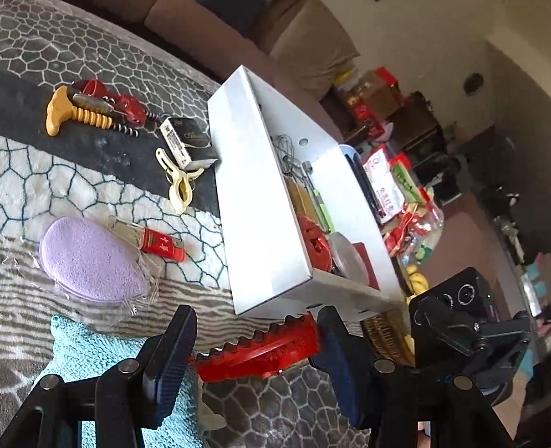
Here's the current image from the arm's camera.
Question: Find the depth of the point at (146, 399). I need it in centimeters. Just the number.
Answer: 6.3

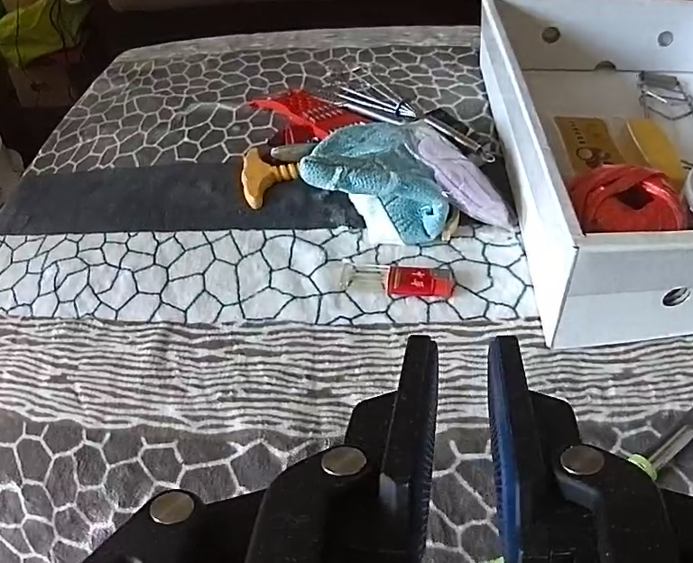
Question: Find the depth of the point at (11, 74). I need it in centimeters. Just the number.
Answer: 131.7

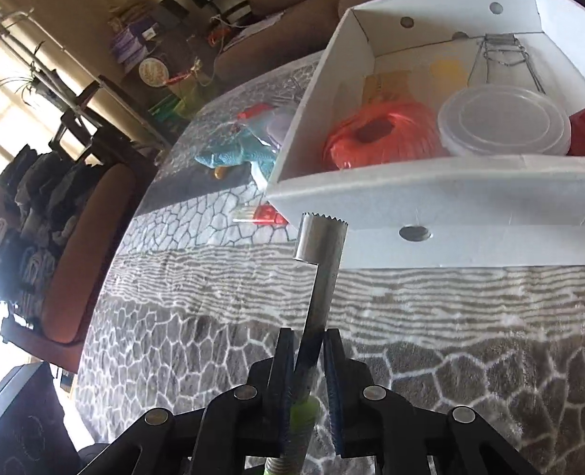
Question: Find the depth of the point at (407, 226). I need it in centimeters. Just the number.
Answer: 16.1

